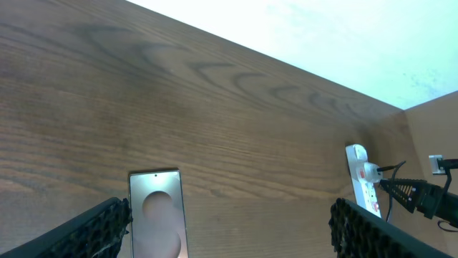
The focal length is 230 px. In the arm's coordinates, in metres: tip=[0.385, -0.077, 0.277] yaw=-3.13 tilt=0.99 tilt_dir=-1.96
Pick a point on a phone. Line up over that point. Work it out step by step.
Phone: pixel (158, 225)
Where the gripper would land: (123, 224)
Gap right in the image ≈ 0.047 m
Gap up in the image ≈ 0.000 m
Image right, in the arm's axes = (cos(yaw), sin(yaw)) = (cos(-3.13), sin(-3.13)) = (-1.000, -0.012)
Image up, in the arm's axes = (-sin(yaw), cos(yaw)) = (0.012, -1.000)
Move = gap right × image right + gap up × image up = 0.047 × (-1.000, -0.012) + 0.000 × (0.012, -1.000) = (-0.047, -0.001) m
New position = tip + move = (0.385, -0.077) + (-0.047, -0.001) = (0.338, -0.078) m
Distance to move = √((-0.047)² + (-0.001)²) = 0.047 m
Lined up before moving (within 0.02 m)? 0.047 ≥ 0.02, so no
